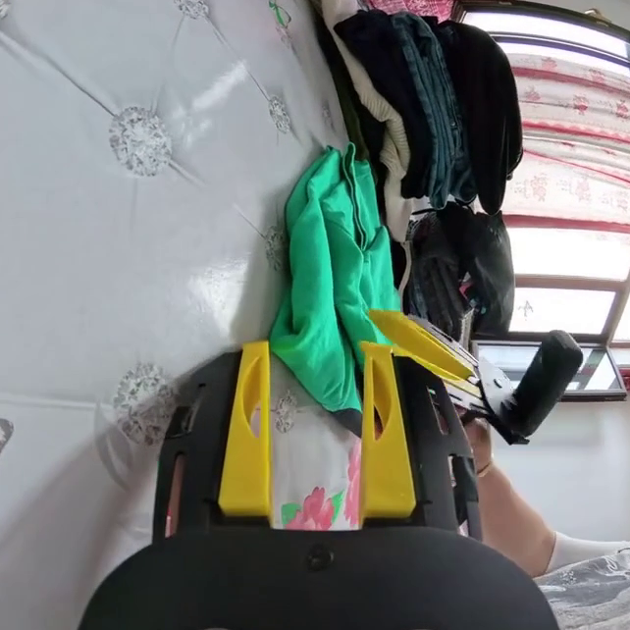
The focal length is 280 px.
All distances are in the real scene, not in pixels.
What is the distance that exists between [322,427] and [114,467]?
0.694 feet

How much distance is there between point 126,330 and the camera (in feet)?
0.324

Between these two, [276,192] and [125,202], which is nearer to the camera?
[125,202]

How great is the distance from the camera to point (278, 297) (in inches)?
8.09

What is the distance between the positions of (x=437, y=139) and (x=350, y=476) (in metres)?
0.546

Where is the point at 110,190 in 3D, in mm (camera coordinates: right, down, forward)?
(-84, -53, 91)

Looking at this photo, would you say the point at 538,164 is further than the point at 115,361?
Yes

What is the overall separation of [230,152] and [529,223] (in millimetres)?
2000

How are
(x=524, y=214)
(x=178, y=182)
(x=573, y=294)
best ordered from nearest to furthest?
(x=178, y=182), (x=524, y=214), (x=573, y=294)

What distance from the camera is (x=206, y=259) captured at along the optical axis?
143mm

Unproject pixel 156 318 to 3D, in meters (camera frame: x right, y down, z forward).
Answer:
(-0.071, 0.000, 0.113)

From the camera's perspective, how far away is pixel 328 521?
269 mm

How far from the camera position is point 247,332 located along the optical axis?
171 millimetres

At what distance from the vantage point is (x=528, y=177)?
49.26 inches

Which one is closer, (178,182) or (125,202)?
(125,202)

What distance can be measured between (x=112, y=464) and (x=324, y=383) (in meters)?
0.160

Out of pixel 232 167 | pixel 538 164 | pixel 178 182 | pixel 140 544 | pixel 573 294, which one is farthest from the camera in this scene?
pixel 573 294

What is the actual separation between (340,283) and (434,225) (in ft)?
2.045

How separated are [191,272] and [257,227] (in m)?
0.068

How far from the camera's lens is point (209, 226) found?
0.474 ft

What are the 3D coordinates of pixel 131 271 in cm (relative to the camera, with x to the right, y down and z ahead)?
(-7.7, -2.0, 10.2)

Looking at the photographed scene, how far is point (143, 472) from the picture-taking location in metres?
0.095

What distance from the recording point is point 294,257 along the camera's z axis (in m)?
0.197
